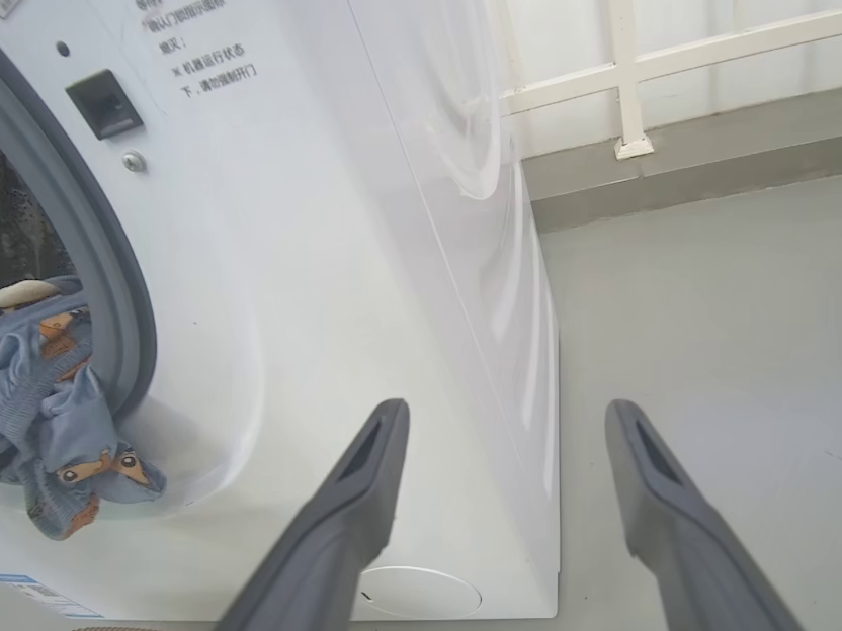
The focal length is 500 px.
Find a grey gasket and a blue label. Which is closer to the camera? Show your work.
Grey gasket: at (107, 275), depth ≈ 23.4 cm
Blue label: at (35, 590), depth ≈ 48.4 cm
Depths: 23.4 < 48.4
Answer: grey gasket
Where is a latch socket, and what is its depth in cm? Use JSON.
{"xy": [105, 103], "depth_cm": 18.2}
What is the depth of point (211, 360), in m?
0.266
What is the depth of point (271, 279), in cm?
20.6
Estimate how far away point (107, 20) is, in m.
0.147
